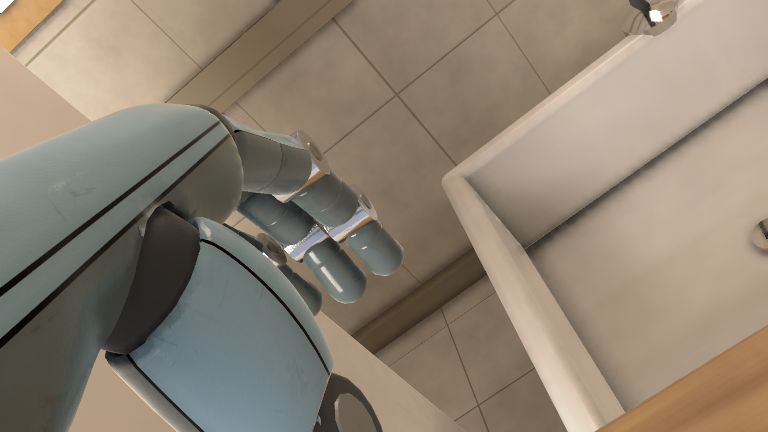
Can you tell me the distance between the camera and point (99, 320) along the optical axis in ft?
0.280

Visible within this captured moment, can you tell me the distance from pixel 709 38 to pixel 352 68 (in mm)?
759

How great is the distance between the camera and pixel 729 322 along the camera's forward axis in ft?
3.537

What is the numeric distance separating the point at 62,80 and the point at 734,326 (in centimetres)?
141.9

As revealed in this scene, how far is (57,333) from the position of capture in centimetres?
7.3

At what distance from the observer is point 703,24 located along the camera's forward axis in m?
1.258

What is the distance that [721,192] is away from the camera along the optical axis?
1251mm

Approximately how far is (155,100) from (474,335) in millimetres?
1009

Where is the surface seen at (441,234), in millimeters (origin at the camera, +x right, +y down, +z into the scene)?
(162, 52, 1869)

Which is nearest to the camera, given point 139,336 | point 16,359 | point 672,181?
point 16,359

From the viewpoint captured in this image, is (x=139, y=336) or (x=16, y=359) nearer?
(x=16, y=359)

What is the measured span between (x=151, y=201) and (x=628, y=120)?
135.9cm

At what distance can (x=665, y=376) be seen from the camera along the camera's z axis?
108.8 cm

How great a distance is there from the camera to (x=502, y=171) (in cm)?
135.3

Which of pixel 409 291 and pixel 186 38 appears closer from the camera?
pixel 186 38

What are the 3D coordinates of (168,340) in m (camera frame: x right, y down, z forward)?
(-0.033, 0.019, 0.101)

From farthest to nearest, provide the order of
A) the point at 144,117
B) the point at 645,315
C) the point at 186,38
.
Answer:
the point at 186,38 > the point at 645,315 > the point at 144,117

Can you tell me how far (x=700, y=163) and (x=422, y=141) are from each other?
65.9cm

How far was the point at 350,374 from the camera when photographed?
94.4 centimetres

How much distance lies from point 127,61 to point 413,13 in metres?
0.650

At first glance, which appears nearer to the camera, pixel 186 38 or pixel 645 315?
pixel 645 315

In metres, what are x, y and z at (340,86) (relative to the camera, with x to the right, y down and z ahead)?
(-0.104, -0.310, 1.587)

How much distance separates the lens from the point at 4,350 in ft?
0.214
